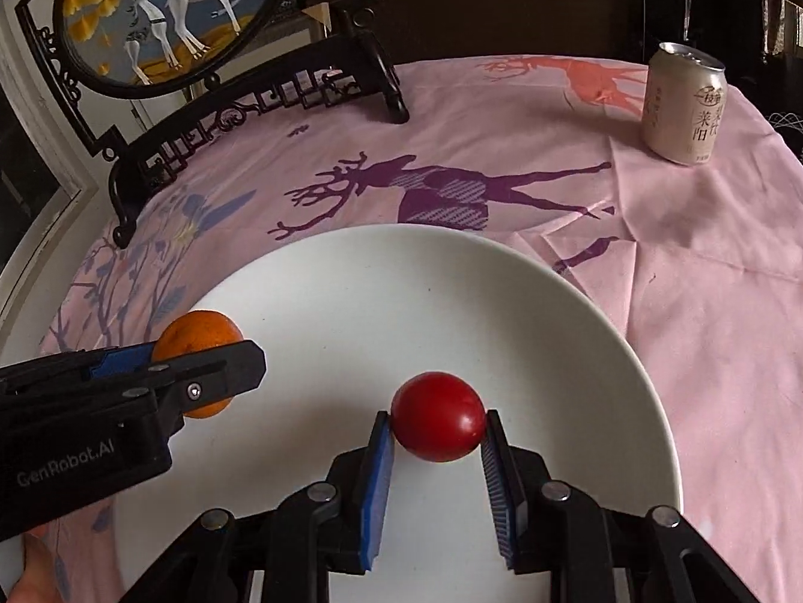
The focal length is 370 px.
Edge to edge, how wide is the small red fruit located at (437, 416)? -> 1.2 in
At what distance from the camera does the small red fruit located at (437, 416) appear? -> 4.3 in
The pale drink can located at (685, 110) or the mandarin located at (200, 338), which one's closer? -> the mandarin
